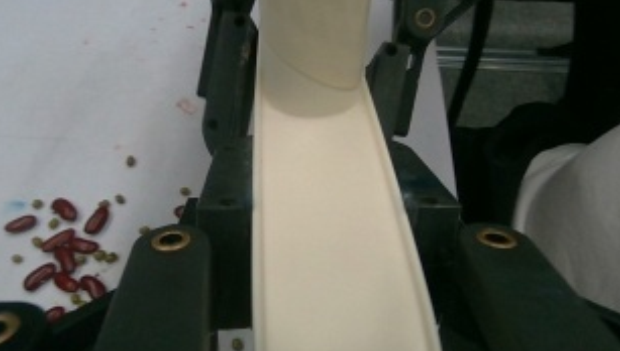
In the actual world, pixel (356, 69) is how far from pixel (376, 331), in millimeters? About 58 mm.
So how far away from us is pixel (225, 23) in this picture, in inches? Looks like 5.1 in.
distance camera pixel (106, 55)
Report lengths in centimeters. I'd estimate 28.8 cm.
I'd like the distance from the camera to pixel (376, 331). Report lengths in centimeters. The camera is 6.4 cm from pixel (376, 331).
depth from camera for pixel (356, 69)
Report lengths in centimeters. I'd say 9.8 cm.
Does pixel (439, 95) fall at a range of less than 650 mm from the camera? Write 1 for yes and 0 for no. 1
